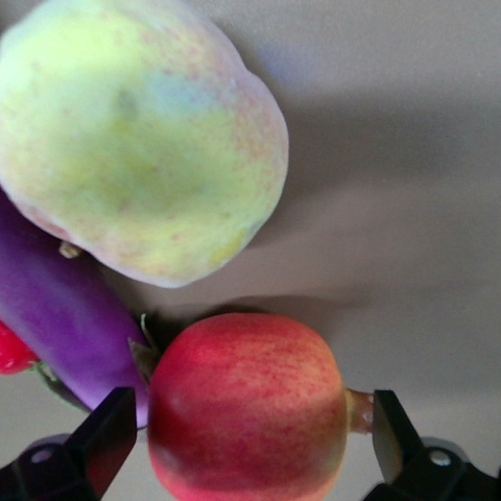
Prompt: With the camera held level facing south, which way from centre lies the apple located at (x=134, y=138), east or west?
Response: East

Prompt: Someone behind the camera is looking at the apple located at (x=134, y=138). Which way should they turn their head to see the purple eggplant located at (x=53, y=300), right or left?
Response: Left

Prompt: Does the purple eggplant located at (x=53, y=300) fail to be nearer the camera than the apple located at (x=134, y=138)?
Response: Yes

